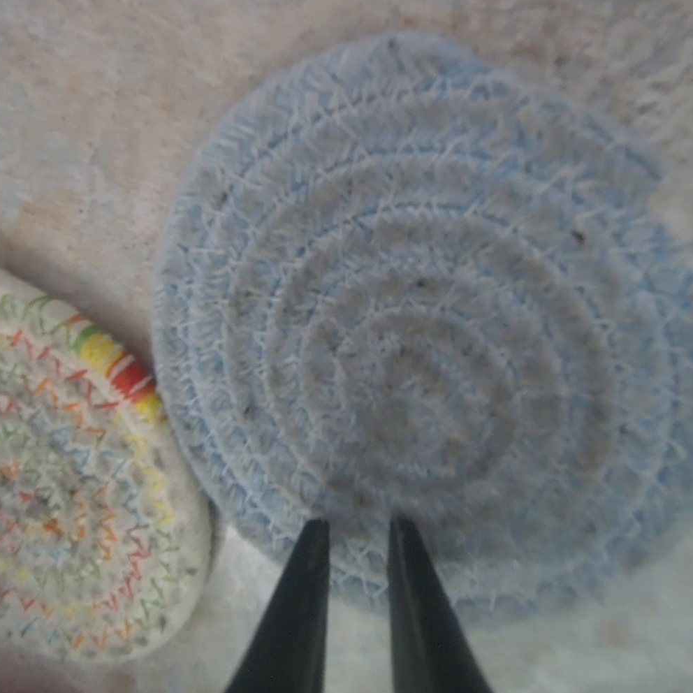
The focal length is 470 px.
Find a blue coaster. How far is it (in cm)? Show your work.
Pixel: (442, 338)
Edges: (299, 63), (564, 603)
Size in pixels = sqrt((564 - 299)^2 + (603 - 63)^2) = 602 px
Actual size: about 10.6 cm
Depth = focal length * actual size / size in pixels = 470 * 10.6 / 602 = 8.3 cm
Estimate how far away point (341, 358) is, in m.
0.088
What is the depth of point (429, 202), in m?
0.077
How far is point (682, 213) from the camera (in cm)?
7.0
